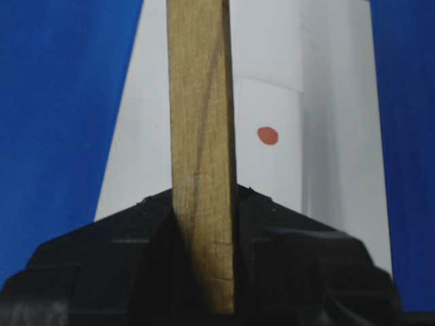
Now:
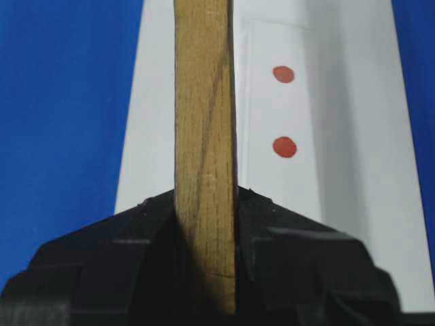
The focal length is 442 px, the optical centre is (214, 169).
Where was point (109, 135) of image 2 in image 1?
[84, 185]
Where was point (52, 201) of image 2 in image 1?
[18, 254]
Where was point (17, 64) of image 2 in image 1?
out of view
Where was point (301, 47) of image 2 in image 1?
[285, 107]
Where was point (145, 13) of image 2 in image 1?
[131, 58]
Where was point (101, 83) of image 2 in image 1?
[80, 128]
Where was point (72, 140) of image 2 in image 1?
[44, 187]
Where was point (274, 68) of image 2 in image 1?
[257, 127]
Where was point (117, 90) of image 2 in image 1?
[96, 137]
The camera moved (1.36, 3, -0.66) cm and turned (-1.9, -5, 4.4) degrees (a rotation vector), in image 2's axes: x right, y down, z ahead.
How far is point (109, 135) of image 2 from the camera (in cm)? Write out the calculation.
Same point in image 1: (84, 185)
Lens distortion: small
With the camera's turn undone = (84, 185) rotated by (1.9, 5, -4.4) degrees = (126, 178)
Shift in y = 178 - 135 = 43 px
Pixels from centre = 178 - 169 = 9 px
Depth = (focal length * move down - pixels from centre * move ahead) / shift = (442 * 3 - 9 * (-0.66)) / 43 = (1326 - (-5.94)) / 43 = 1331.94 / 43 = 31.0 cm
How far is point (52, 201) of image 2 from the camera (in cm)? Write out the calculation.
Same point in image 1: (18, 254)
Lens distortion: small
With the camera's turn undone = (18, 254) rotated by (1.9, 5, -4.4) degrees = (70, 249)
Shift in y = 249 - 201 = 48 px
Pixels from centre = 249 - 169 = 80 px
Depth = (focal length * move down - pixels from centre * move ahead) / shift = (442 * 3 - 80 * (-0.66)) / 48 = (1326 - (-52.8)) / 48 = 1378.8 / 48 = 28.7 cm
